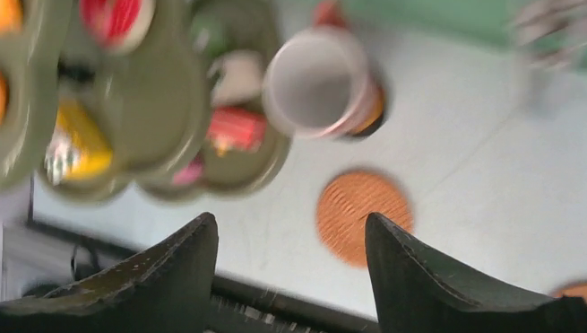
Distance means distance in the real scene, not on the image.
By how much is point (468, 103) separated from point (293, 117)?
16.3 cm

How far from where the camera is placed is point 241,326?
1.509ft

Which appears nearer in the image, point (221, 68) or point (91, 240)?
point (221, 68)

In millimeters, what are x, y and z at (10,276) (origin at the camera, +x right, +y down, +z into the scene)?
(-502, 195, 669)

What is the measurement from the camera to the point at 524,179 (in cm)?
33.3

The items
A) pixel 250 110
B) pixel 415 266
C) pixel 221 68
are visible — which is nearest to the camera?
pixel 415 266

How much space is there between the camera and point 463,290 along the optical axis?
0.247 feet

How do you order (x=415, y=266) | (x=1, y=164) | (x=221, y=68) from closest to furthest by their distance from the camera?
(x=415, y=266) → (x=1, y=164) → (x=221, y=68)

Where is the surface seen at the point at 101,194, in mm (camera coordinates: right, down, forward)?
(-176, 25, 351)

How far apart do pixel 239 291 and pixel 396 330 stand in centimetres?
38.9

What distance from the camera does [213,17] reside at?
0.466 meters

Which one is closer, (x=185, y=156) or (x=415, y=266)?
(x=415, y=266)

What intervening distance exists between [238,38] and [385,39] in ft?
0.562

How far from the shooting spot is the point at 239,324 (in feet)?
1.512

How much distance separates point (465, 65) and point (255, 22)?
8.99 inches

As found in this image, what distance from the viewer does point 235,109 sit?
436 mm

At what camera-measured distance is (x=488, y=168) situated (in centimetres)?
34.5

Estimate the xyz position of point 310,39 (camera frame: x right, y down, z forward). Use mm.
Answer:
(13, -100, 305)

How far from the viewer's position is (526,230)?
1.091ft

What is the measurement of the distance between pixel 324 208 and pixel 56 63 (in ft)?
0.904

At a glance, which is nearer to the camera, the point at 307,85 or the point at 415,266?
the point at 415,266

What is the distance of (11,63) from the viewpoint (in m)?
0.232

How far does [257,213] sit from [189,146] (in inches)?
6.20
